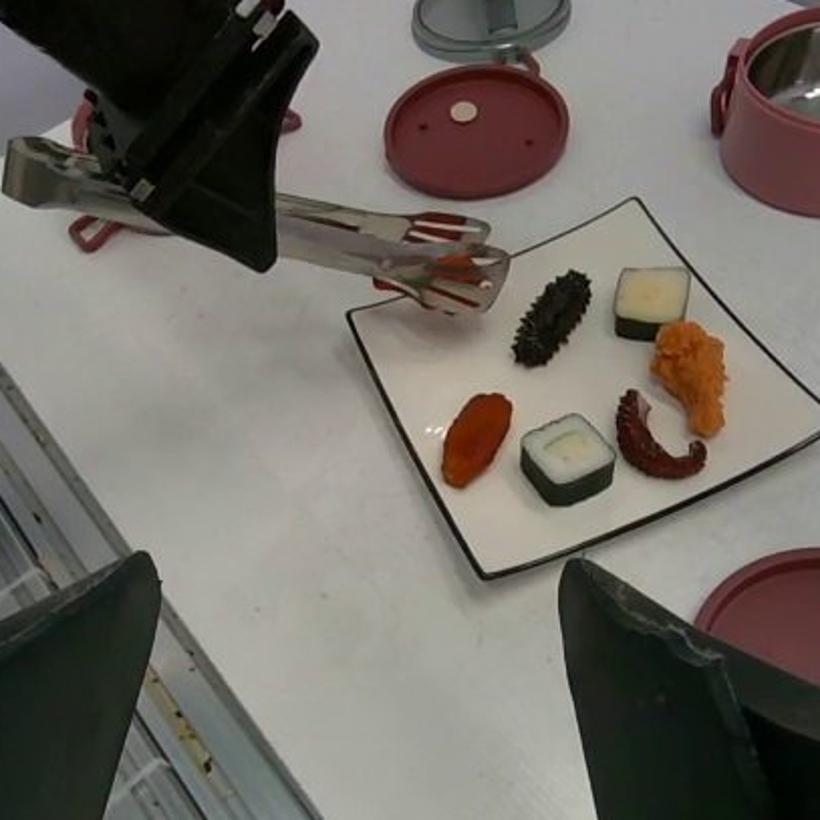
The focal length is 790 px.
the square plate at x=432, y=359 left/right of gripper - Right
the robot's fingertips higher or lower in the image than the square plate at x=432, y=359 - Lower
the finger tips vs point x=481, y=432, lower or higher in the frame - Lower
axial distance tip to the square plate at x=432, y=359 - 0.295 metres
